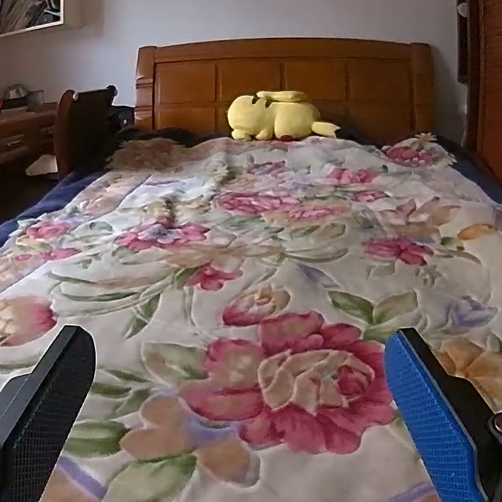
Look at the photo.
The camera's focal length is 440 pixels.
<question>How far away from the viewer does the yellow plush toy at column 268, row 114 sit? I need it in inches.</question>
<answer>~70.8 in</answer>
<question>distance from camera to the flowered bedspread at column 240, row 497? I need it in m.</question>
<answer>~0.348 m</answer>
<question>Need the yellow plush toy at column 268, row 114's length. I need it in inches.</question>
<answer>~15.2 in</answer>
